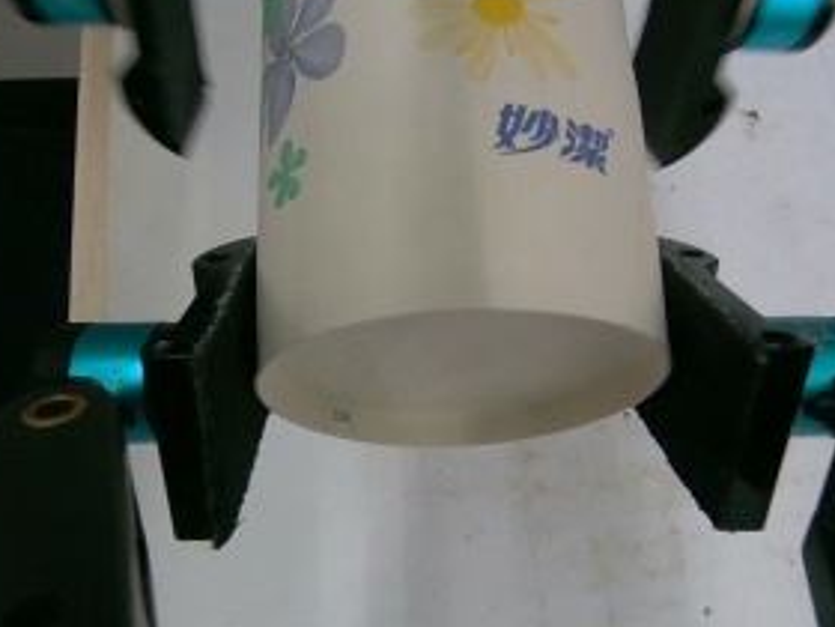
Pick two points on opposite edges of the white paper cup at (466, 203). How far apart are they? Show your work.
Real size ≈ 5.0 cm
Edges: (260, 203), (648, 203)
Size in pixels = 648 − 260 = 388 px
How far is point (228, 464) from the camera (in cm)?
8.5
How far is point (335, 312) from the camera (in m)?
0.07
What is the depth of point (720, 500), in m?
0.09
